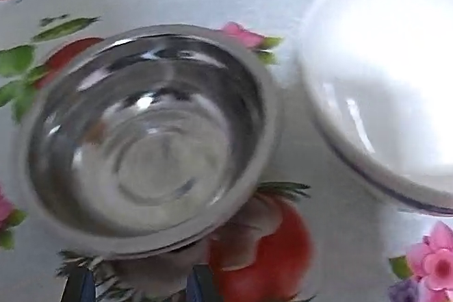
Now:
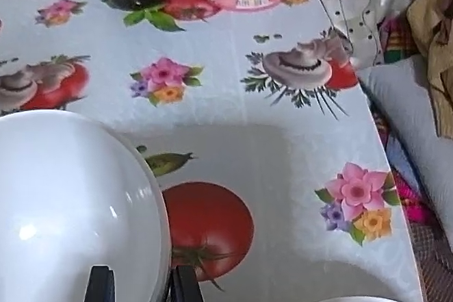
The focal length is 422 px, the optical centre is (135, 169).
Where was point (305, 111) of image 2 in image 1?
out of view
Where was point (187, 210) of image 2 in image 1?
hidden
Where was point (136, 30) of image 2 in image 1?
out of view
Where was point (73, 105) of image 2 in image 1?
out of view
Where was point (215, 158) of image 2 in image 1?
out of view
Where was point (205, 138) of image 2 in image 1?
hidden
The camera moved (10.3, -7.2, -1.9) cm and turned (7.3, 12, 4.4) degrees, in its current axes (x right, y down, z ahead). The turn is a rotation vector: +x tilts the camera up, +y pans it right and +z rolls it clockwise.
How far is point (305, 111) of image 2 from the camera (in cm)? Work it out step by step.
Match in image 1: out of view, so can't triangulate
Depth by eye ≈ 28.4 cm
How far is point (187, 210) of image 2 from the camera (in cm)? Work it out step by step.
Match in image 1: hidden, so can't triangulate
Depth by eye ≈ 25.3 cm
